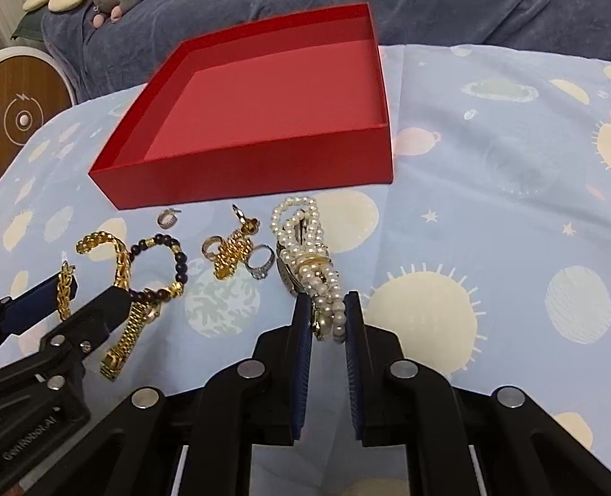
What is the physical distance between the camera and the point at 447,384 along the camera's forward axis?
72mm

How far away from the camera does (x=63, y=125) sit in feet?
1.514

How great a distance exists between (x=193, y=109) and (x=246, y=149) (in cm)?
18.4

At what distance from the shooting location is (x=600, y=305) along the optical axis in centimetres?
14.4

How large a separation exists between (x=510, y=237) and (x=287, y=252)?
0.453 ft

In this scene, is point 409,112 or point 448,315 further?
point 409,112

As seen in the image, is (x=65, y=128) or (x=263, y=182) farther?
(x=65, y=128)

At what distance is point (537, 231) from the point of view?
0.591ft

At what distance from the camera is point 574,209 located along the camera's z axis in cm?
17.7

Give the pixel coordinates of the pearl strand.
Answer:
[306,251]

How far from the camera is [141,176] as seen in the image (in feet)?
0.794

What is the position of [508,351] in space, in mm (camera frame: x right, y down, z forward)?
(103, 56, 152)

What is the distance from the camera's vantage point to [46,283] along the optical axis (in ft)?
0.515

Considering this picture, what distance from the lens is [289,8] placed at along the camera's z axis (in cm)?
68.7

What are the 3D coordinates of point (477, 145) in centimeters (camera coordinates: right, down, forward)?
(12.5, -7.2, 22.3)

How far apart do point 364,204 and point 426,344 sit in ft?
0.329

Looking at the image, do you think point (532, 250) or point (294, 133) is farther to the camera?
point (294, 133)

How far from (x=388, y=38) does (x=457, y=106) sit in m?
0.559
